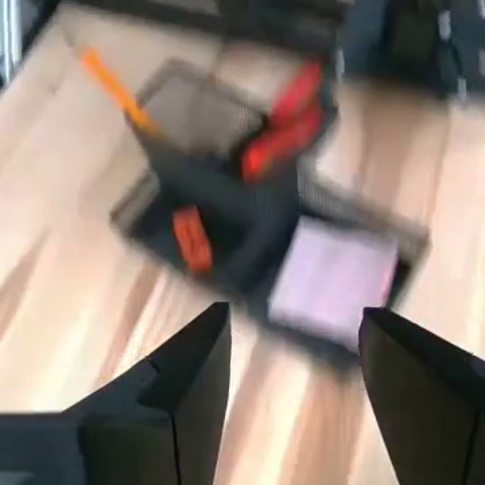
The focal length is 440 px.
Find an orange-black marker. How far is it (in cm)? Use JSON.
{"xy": [190, 236], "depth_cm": 33.6}
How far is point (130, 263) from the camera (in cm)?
34.4
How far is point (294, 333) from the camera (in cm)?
31.0
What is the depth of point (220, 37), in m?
0.431
